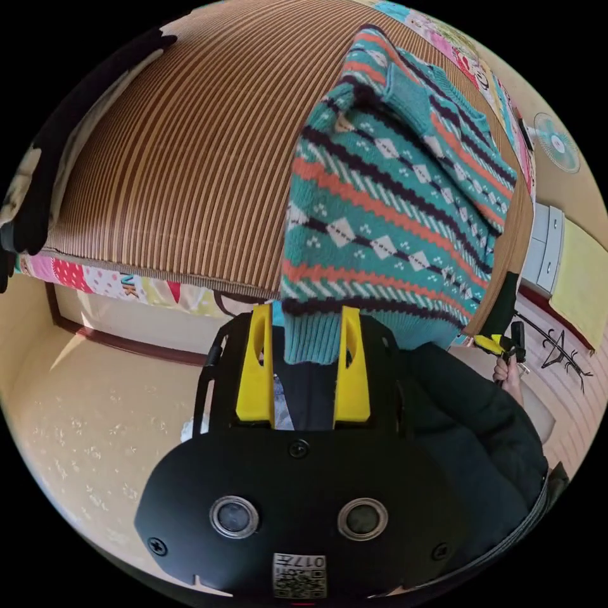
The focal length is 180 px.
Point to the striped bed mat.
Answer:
[190,159]

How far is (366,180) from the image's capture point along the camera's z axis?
178 mm

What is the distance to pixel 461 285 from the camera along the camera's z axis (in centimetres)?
31.5

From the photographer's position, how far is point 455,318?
0.359 m

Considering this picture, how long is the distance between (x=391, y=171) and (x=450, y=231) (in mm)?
165

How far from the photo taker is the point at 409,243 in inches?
9.06

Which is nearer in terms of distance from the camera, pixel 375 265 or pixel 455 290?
pixel 375 265

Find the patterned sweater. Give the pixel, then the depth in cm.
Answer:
(392,209), 20.3 cm

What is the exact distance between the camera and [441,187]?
20.1cm

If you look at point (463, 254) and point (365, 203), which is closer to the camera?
point (365, 203)

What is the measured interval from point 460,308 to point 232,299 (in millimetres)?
503

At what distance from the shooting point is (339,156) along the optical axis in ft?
0.509

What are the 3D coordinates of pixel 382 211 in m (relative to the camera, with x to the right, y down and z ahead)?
(0.097, -0.128, 0.200)

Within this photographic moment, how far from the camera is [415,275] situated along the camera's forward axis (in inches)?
10.10

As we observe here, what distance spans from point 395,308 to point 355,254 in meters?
0.120

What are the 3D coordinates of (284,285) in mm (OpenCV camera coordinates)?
(-26, -26, 193)

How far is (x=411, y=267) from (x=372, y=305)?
0.091 meters

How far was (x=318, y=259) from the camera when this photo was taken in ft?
0.640
